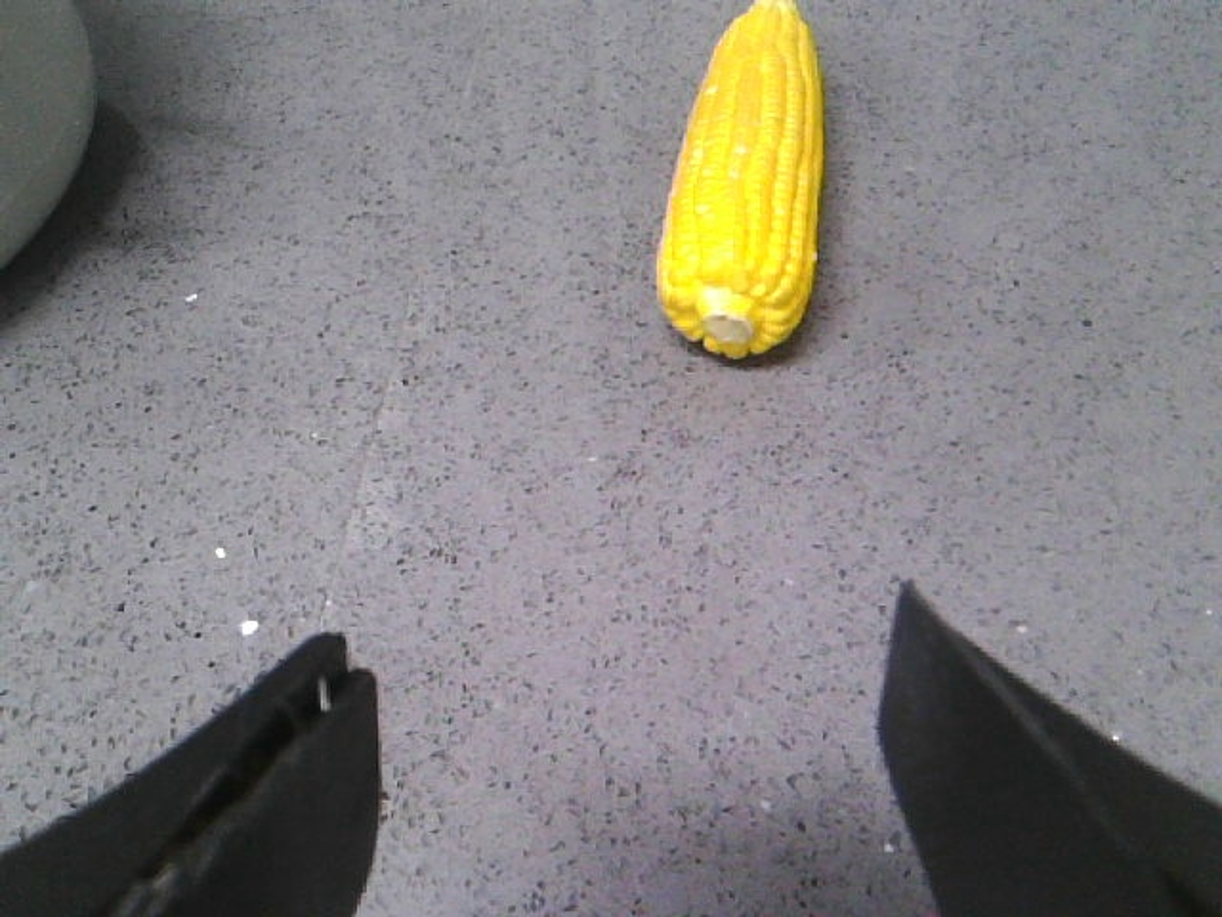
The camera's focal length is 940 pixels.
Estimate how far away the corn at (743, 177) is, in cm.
31.6
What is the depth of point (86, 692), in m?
0.27
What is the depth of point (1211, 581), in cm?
27.5
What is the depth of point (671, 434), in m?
0.31
